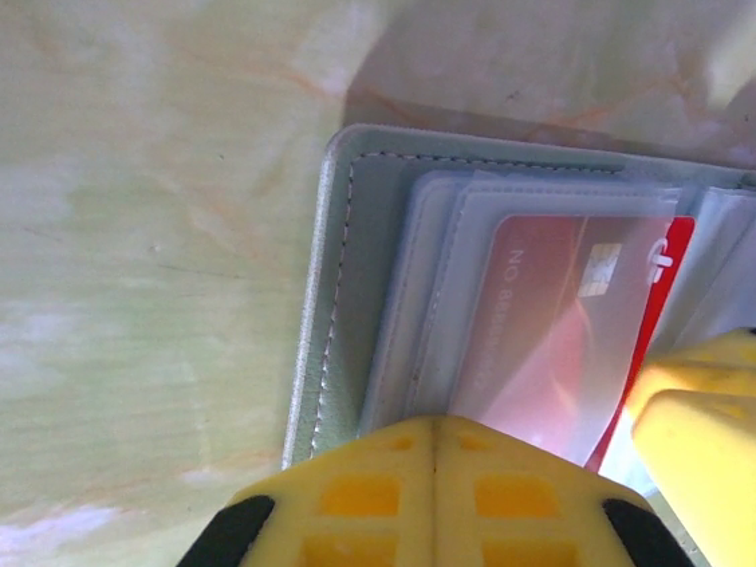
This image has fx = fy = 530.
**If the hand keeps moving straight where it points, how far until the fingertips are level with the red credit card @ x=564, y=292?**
0.4 in

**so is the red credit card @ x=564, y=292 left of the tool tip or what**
no

